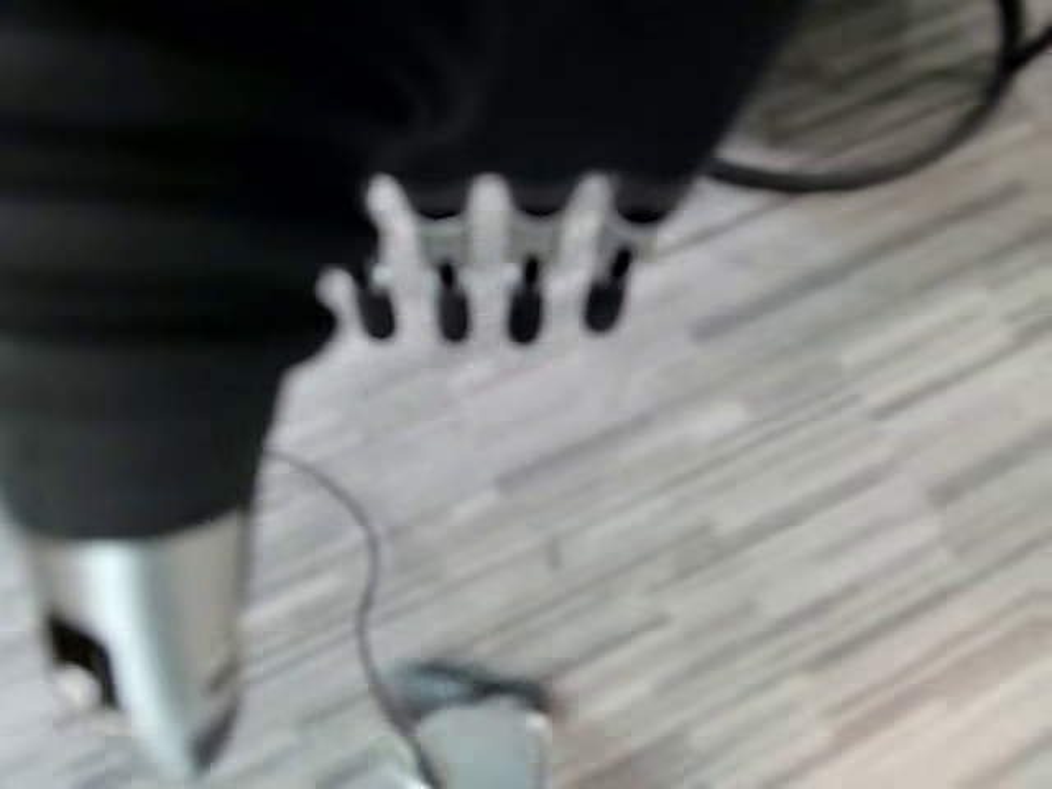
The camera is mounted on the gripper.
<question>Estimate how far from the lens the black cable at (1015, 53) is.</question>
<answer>0.675 m</answer>
